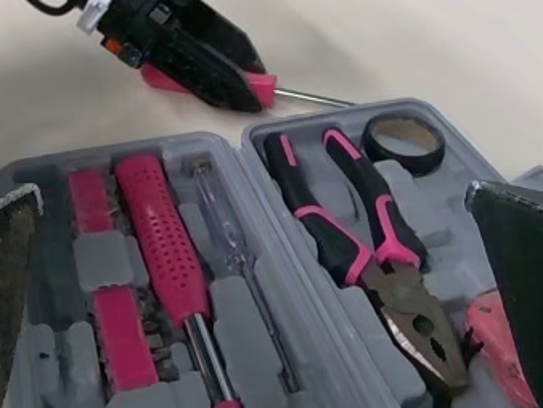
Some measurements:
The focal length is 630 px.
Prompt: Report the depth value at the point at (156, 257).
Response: 270 mm

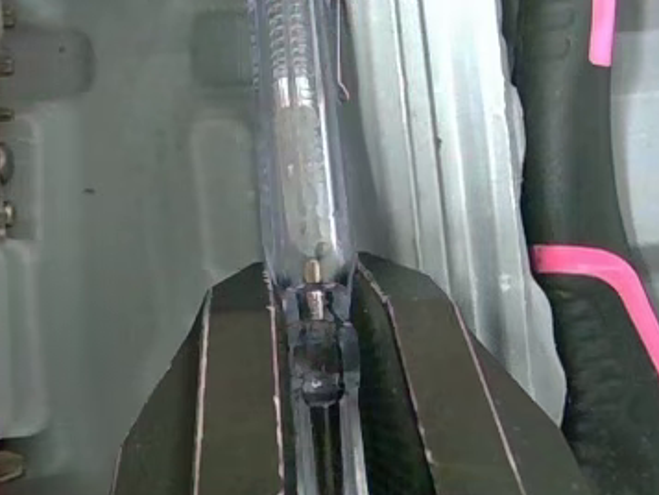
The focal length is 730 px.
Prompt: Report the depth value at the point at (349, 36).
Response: 102 mm

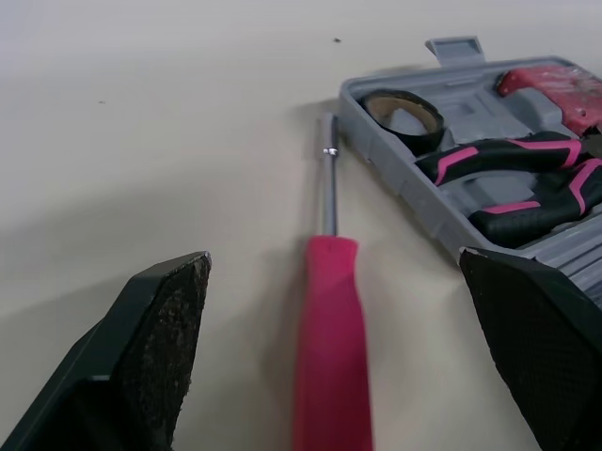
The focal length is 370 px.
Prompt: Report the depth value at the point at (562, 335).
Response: 63 mm

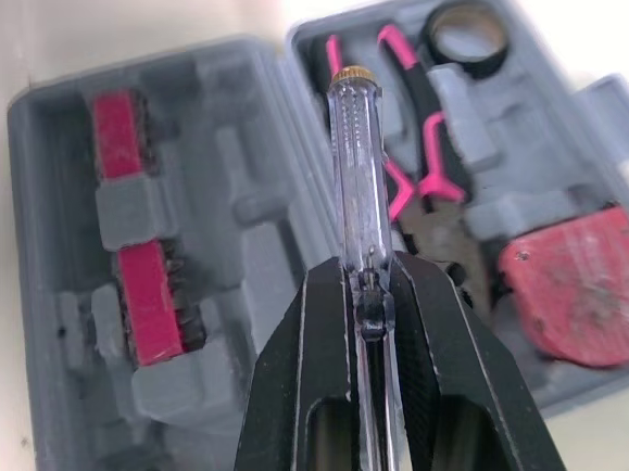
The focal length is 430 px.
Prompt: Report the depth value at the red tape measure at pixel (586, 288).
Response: 157 mm

